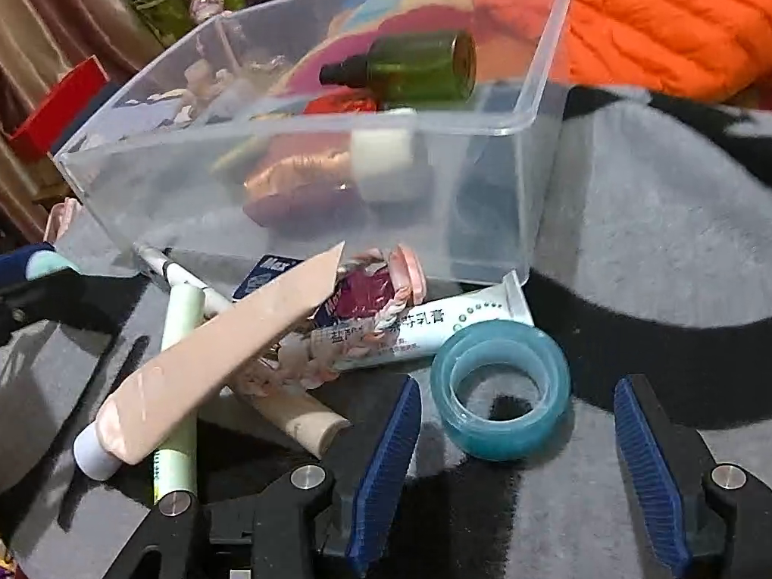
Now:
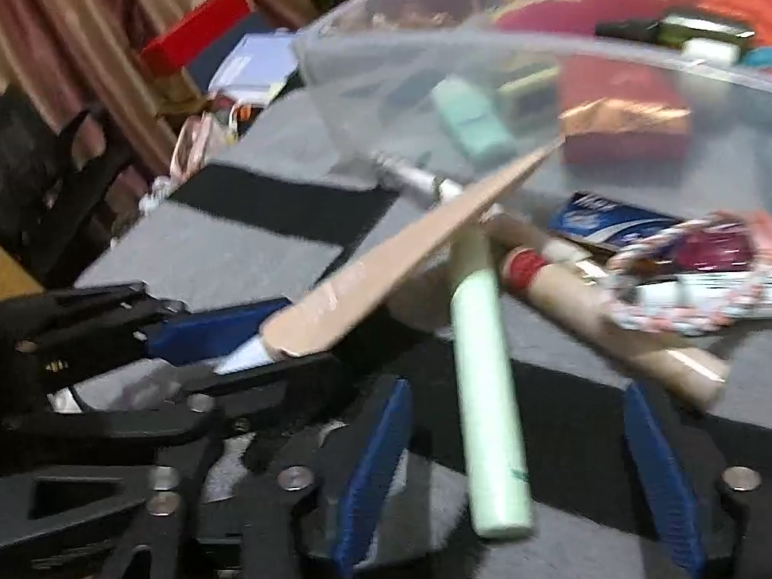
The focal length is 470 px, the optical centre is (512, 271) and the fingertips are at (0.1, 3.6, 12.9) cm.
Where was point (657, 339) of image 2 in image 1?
[283, 402]
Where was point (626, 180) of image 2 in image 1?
[311, 232]
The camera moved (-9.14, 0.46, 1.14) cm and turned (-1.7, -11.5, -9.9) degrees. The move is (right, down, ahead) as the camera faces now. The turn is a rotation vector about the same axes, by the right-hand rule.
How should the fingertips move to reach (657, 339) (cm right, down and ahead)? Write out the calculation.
Same point in image 1: (283, 402)
Lens distortion: too large to triangulate
Depth by eye: about 12.8 cm
Right of the camera: about 4.1 cm
Down from the camera: about 1.9 cm
From the fingertips = (right, down, depth) - fingertips = (4.1, 1.9, 12.8) - (0.1, 3.6, 12.9) = (4.0, -1.7, -0.1) cm
Between the fingers? maybe
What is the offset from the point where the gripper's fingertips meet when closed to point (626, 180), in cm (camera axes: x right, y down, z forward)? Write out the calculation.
Same point in image 1: (311, 232)
Lens distortion: too large to triangulate
Depth by eye: about 17.4 cm
Right of the camera: about 4.3 cm
Down from the camera: about -3.5 cm
From the fingertips = (right, down, depth) - fingertips = (4.3, -3.5, 17.4) - (0.1, 3.6, 12.9) = (4.2, -7.1, 4.5) cm
Between the fingers? no
